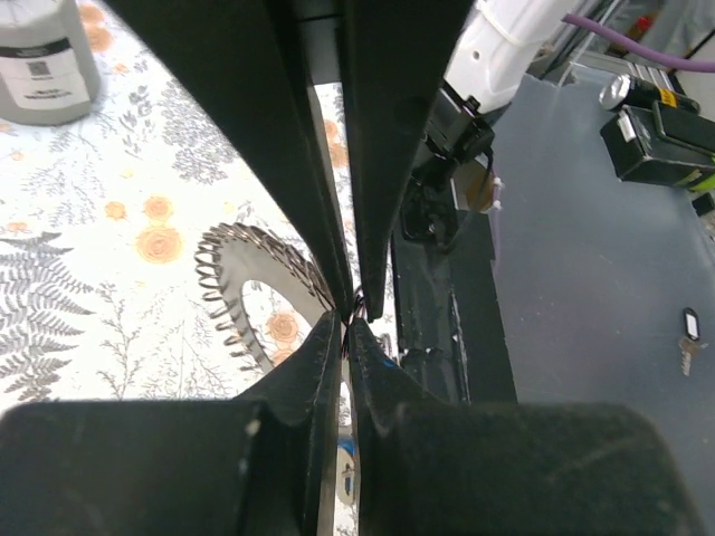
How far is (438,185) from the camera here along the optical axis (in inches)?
20.54

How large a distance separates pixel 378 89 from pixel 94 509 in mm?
75

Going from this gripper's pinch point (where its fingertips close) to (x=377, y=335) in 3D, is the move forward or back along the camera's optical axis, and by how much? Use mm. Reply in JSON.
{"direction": "forward", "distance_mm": 278}

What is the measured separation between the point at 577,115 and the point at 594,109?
0.046 meters

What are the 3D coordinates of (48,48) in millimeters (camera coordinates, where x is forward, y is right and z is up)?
(375, -260, 194)

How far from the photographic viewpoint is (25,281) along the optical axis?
37.2 cm

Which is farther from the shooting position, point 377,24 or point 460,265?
point 460,265

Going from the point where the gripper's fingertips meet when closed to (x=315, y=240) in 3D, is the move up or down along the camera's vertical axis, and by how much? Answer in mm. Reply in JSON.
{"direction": "up", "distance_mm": 26}

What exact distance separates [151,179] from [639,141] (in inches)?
25.30

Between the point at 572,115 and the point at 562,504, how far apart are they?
2.565 ft

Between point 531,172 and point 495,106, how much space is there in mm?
224

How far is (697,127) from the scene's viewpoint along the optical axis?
649mm

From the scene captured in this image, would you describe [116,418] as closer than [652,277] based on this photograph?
Yes

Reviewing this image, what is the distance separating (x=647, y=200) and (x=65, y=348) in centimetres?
75.6

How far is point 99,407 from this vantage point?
0.033m

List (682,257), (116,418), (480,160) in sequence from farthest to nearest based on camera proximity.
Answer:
1. (682,257)
2. (480,160)
3. (116,418)

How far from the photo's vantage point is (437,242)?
500mm

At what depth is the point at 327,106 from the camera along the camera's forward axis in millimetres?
552

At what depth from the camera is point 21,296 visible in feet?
1.201

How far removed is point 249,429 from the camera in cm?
3.9

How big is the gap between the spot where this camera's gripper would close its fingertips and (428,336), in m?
0.318

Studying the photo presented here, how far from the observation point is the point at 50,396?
0.341m

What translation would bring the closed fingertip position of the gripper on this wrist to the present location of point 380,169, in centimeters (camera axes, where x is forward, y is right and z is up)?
(-5.2, 0.8, 4.1)

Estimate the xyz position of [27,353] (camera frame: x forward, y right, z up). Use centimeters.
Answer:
(34.9, -25.9, -6.6)

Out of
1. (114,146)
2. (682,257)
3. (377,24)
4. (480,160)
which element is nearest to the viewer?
(377,24)

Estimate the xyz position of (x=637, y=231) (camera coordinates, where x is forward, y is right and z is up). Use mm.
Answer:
(610, 406, 57)

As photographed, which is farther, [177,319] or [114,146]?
[114,146]
